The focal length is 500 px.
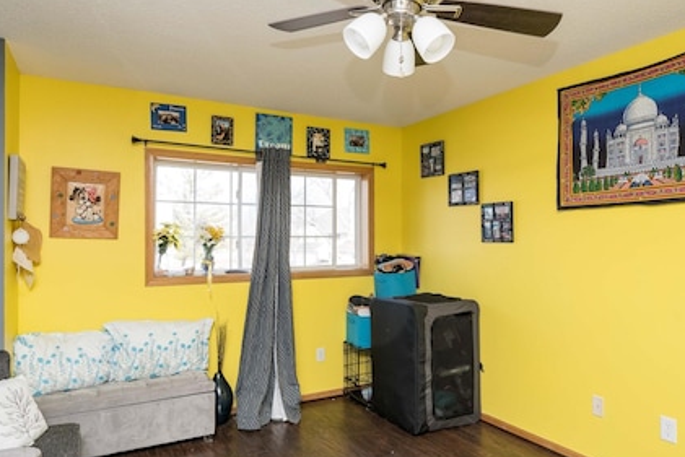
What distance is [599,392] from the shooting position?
2.83m

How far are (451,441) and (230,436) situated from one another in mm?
1554

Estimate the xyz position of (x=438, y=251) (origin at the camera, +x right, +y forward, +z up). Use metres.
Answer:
(0.84, 4.25, -0.20)

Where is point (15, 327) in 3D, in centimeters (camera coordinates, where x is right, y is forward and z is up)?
(-204, 325, -63)

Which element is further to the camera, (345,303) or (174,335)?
(345,303)

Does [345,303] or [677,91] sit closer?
[677,91]

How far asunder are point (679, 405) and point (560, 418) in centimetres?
79

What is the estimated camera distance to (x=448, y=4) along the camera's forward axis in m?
1.57

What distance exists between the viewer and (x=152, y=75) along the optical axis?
3425mm

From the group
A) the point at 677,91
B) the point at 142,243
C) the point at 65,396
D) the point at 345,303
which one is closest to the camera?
the point at 677,91

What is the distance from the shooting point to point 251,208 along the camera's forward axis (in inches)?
165

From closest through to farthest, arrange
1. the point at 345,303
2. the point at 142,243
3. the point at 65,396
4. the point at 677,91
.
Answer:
the point at 677,91
the point at 65,396
the point at 142,243
the point at 345,303

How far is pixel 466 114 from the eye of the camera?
3980 mm

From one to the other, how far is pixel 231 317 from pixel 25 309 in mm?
1353

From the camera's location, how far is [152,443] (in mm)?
3224

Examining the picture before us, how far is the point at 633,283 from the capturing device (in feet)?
8.80

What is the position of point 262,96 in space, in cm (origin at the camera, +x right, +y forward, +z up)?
(-59, 382, 98)

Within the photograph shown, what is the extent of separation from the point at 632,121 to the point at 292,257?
2.79m

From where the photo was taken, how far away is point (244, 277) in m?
4.07

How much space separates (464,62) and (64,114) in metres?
2.69

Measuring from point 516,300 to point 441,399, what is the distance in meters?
0.90

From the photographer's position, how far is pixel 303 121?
4.32 m
